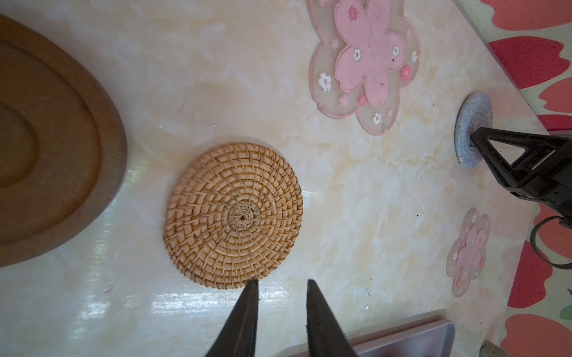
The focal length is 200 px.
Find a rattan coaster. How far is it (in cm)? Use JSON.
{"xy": [235, 206], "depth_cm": 15.1}
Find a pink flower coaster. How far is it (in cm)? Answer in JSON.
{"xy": [465, 259], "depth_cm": 36.1}
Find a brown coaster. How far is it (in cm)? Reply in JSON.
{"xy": [62, 135], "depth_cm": 10.1}
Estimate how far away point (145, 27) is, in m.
0.12
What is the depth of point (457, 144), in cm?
29.1
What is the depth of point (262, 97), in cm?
15.5
